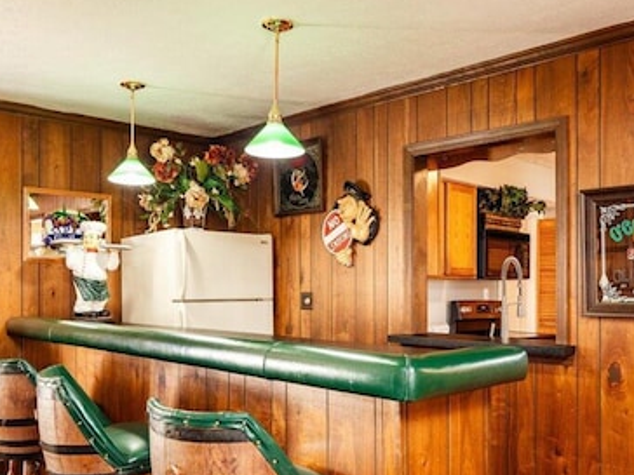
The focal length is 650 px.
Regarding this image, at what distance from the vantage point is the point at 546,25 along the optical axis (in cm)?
275

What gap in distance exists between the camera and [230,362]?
2039 mm

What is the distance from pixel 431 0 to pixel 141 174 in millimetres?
1744

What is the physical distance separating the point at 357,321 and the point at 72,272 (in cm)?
172

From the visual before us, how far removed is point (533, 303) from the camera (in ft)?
18.0

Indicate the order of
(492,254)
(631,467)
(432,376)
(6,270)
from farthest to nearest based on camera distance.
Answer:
(492,254) > (6,270) > (631,467) > (432,376)

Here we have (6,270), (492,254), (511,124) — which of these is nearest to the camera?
(511,124)

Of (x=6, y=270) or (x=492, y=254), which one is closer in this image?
(x=6, y=270)

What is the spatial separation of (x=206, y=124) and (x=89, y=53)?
1408mm

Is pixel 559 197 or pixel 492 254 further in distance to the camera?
pixel 492 254

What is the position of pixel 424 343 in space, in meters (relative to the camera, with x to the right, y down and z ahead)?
(0.52, 0.52, 3.11)

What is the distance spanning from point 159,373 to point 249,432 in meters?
1.14

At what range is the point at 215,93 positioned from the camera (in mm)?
3749

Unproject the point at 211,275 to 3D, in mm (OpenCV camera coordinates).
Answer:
(-656, 243, 4043)

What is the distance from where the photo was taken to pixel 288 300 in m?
4.35

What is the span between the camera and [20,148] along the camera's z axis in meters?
4.00

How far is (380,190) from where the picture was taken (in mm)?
3751

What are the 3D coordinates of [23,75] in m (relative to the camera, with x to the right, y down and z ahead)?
(-1.52, -0.83, 3.44)

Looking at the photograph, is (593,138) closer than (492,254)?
Yes

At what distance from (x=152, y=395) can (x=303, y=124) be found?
7.17 ft

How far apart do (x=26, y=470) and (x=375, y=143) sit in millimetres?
2460

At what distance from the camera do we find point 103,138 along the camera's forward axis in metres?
4.37

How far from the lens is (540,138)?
311 cm
